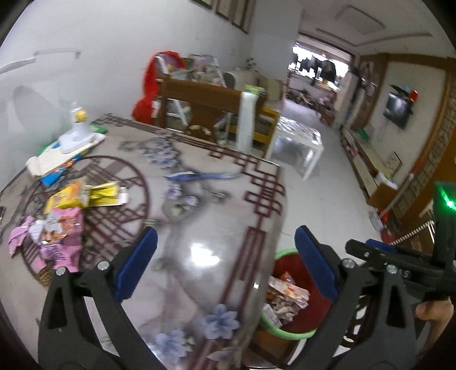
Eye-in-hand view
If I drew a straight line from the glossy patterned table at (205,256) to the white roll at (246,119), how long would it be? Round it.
It's about 44 centimetres.
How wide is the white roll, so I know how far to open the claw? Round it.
The white roll: about 6 centimetres.
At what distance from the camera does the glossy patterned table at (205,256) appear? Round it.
Looks like 30 centimetres.
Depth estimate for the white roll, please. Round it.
Estimated at 56 centimetres.
